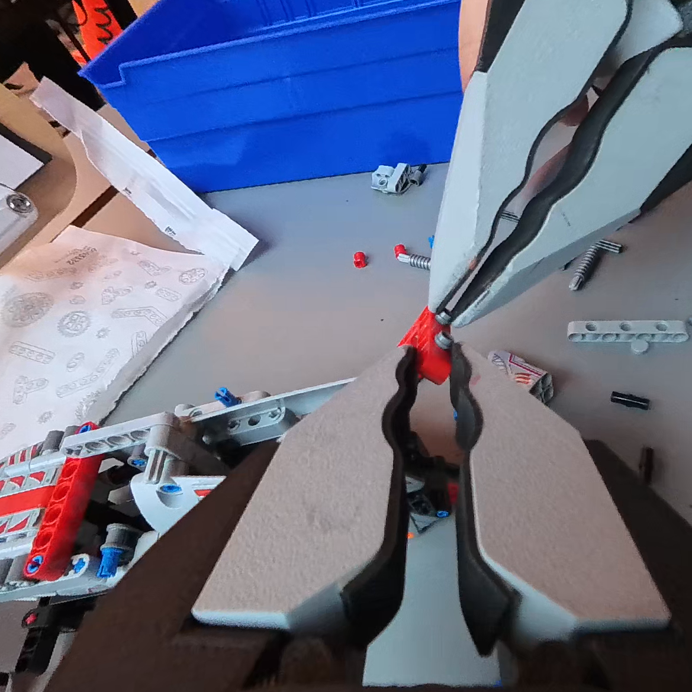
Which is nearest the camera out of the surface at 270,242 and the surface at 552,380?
the surface at 552,380
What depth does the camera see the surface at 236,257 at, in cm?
35.9 cm
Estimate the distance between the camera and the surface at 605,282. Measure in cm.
24.4 cm
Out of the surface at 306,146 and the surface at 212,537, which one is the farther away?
the surface at 306,146
